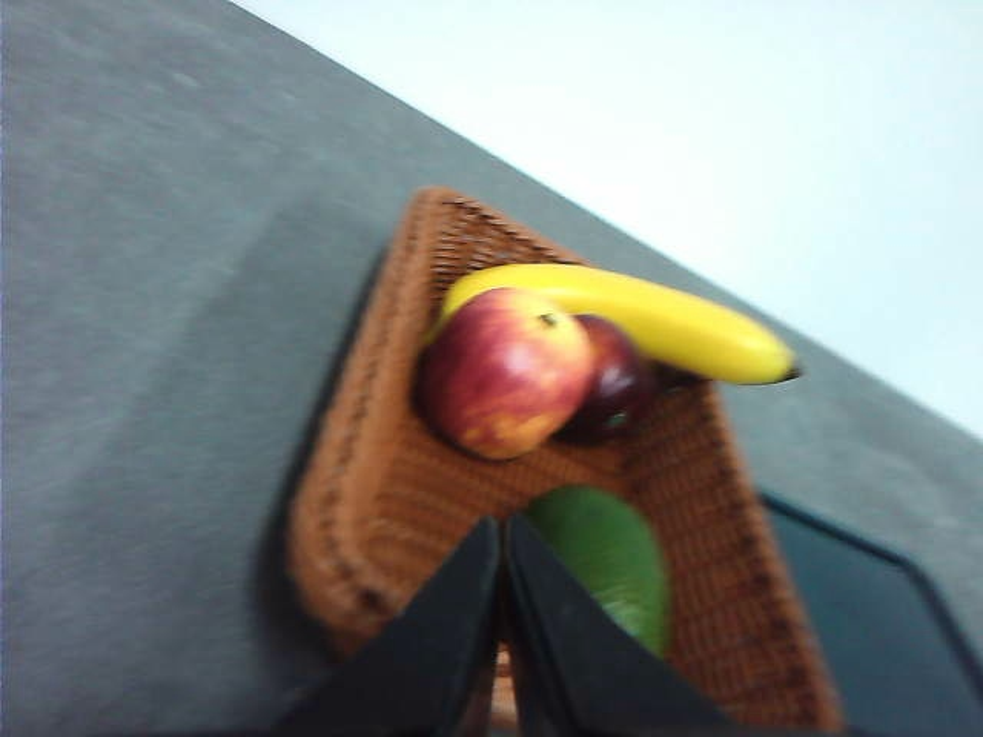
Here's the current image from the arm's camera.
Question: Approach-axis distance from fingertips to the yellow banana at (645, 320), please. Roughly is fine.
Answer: About 257 mm.

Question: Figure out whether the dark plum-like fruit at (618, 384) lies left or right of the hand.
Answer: Right.

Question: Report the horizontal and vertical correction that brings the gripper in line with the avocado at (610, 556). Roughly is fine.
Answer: Right: 35 mm, down: 71 mm.

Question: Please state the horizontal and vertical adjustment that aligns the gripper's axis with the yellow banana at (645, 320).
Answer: Right: 76 mm, down: 36 mm.

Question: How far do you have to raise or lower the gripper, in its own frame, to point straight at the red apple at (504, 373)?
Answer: Down: 30 mm.

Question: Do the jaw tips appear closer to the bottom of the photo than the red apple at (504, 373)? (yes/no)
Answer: Yes.

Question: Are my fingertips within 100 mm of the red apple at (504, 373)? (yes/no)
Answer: No.

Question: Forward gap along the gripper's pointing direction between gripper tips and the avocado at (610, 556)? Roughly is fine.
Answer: About 94 mm.

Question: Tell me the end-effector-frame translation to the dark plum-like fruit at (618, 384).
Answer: Right: 56 mm, down: 57 mm, forward: 215 mm.

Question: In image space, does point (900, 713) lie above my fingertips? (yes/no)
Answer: No.

